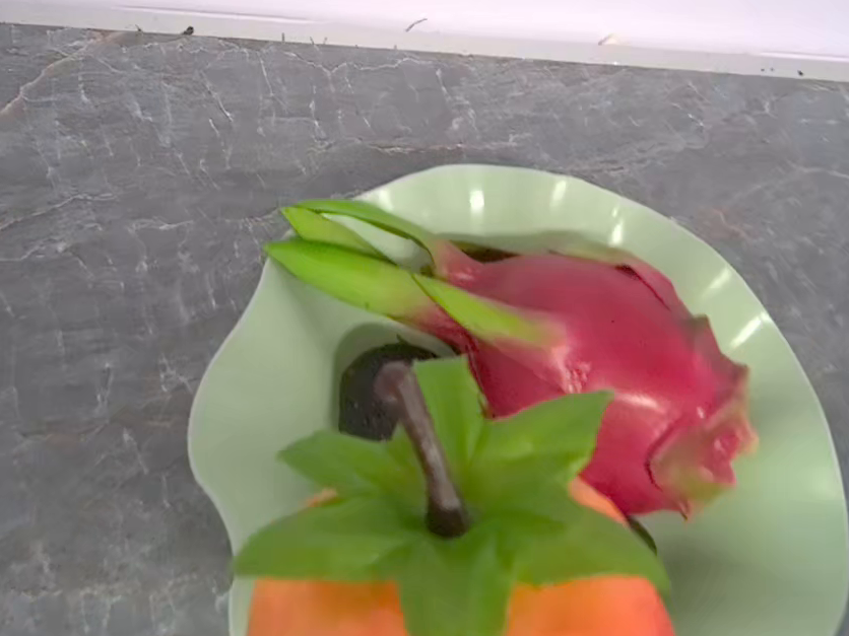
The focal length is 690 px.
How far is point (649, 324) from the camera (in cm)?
23.1
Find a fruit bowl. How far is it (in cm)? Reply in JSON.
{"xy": [757, 559], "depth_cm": 25.2}
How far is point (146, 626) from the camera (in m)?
0.244
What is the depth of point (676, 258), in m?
0.287
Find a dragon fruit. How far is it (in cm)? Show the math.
Pixel: (561, 322)
Endpoints: (395, 215), (734, 459)
Size in the image = √((734 − 395)² + (459 − 215)²) = 418 px
Physical size ≈ 14.3 cm
Depth = focal length × physical size / size in the image = 690 × 14.3 / 418 = 23.6 cm
